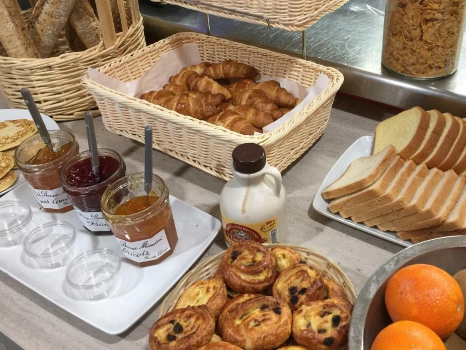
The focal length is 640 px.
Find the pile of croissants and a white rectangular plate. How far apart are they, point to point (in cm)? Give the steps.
Pile of croissants: pixel (225, 96), depth ≈ 100.5 cm
White rectangular plate: pixel (335, 173), depth ≈ 89.9 cm
Difference across the image ≈ 20.2 cm
Depth difference = 100.5 − 89.9 = 10.6 cm
Straight-line distance = √(difference across the image² + depth difference²) = √(20.2² + 10.6²) = 22.8 cm
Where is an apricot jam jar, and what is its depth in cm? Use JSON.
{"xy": [141, 219], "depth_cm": 74.1}
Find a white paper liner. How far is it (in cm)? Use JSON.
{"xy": [194, 57], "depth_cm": 111.0}
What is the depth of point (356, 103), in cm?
109.7
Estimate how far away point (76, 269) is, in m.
0.788
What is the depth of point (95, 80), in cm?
95.2
